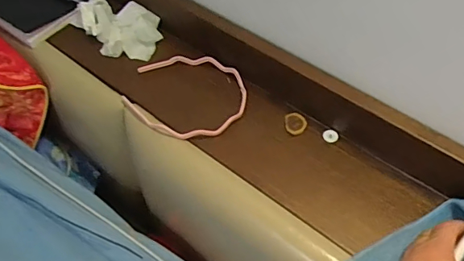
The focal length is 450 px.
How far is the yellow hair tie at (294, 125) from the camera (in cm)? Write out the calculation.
Endpoints: (295, 112), (295, 135)
Physical size ≈ 2.7 cm
Size in pixels = 135 - 112 = 23 px
Distance = focal length · physical size / size in pixels = 450 · 2.7 / 23 = 52.8 cm
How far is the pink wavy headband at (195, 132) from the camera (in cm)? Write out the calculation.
Endpoints: (121, 97), (247, 97)
Physical size ≈ 15.3 cm
Size in pixels = 247 - 121 = 126 px
Distance = focal length · physical size / size in pixels = 450 · 15.3 / 126 = 54.6 cm
